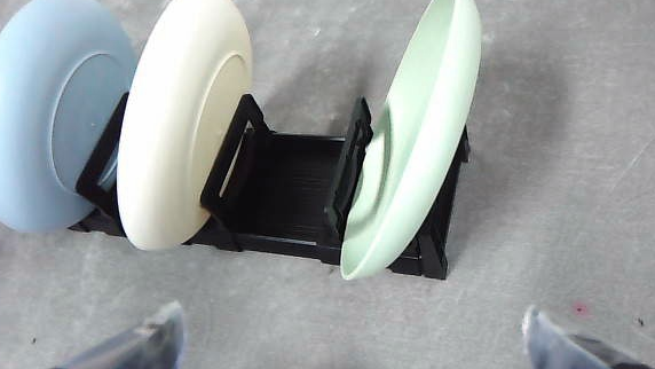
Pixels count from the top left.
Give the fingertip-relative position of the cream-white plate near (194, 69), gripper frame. 9.7 centimetres left / 4.5 centimetres up / 20.8 centimetres forward.
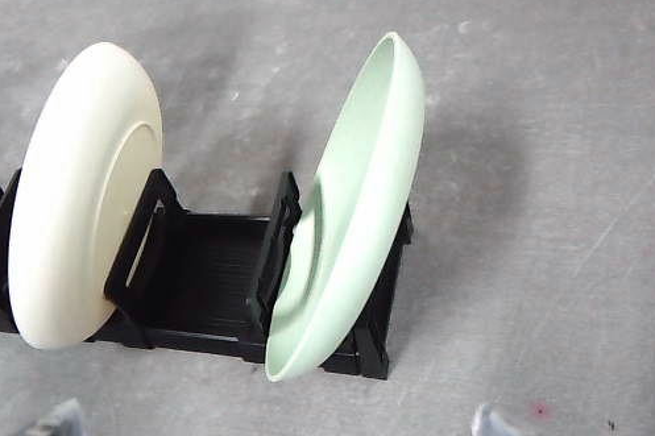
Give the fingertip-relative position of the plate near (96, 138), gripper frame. 9.7 centimetres left / 4.2 centimetres up / 21.0 centimetres forward.
